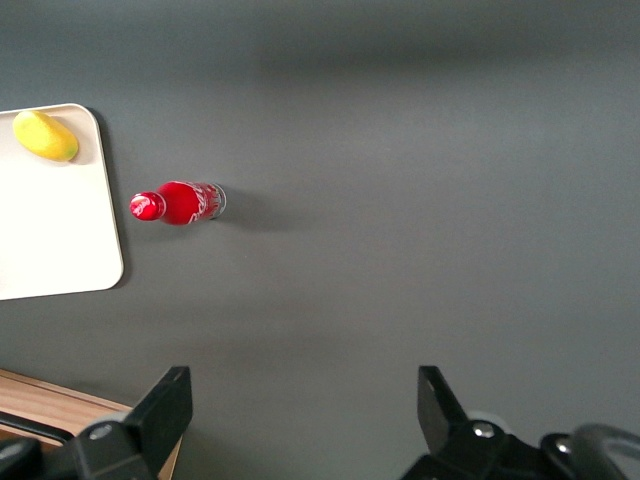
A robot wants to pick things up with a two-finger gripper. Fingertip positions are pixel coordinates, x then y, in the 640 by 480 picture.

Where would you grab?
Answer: [[45, 168], [60, 105]]

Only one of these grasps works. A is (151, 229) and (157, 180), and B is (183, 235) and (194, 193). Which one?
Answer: A

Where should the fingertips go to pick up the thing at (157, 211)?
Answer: [[153, 182], [160, 228]]

